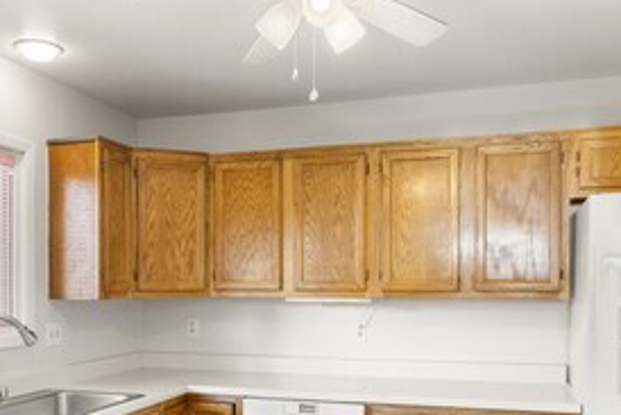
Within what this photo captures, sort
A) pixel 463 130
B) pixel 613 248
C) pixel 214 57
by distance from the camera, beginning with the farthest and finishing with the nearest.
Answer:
1. pixel 463 130
2. pixel 214 57
3. pixel 613 248

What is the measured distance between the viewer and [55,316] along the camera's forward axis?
339 centimetres

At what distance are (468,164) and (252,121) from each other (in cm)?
139

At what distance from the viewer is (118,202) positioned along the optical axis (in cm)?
354

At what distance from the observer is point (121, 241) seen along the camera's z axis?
353cm

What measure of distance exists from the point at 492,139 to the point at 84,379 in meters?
2.44

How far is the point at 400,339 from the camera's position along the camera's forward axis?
380cm

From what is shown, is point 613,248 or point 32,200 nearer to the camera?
point 613,248

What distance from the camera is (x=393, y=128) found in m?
3.99

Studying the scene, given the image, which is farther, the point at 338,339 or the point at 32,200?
the point at 338,339

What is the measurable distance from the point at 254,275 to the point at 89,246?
0.90 meters

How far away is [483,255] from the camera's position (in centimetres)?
340

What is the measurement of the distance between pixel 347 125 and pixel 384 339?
125cm

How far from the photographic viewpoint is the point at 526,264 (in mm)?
3337

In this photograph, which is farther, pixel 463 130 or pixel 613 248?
pixel 463 130

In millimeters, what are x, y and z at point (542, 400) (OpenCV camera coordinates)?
(1040, 875, 3062)

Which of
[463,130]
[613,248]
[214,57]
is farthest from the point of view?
[463,130]

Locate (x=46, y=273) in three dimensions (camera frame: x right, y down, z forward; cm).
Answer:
(-133, 34, 335)

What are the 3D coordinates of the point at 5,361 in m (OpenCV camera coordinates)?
(-1.39, 0.70, 2.97)

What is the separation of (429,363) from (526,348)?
511 mm

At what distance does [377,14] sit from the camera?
6.77 ft

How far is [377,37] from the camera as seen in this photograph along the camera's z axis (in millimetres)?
3040

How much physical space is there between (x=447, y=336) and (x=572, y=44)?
1561 mm
